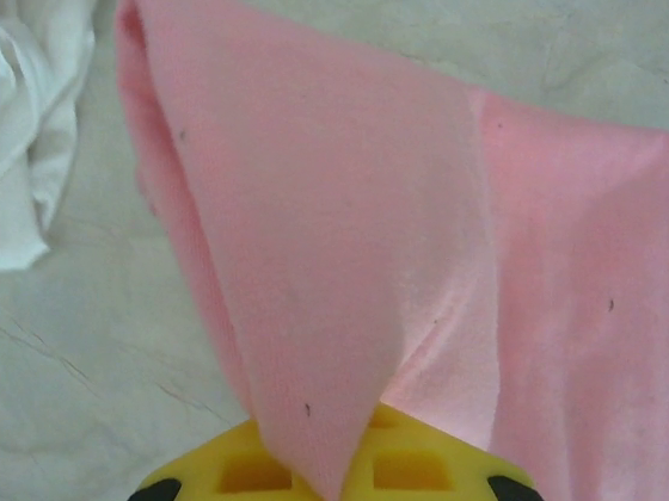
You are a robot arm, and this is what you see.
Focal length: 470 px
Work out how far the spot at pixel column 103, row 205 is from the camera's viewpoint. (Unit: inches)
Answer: About 8.6 in from the camera.
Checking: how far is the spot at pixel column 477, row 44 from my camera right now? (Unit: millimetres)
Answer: About 232 mm.
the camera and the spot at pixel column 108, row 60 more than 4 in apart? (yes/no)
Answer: Yes.
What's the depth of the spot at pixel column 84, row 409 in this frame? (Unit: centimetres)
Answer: About 20.4 cm.
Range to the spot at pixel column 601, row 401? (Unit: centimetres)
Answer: I'd estimate 19.5 cm.
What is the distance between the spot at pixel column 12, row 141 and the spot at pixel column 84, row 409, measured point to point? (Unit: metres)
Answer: My estimate is 0.122 m.
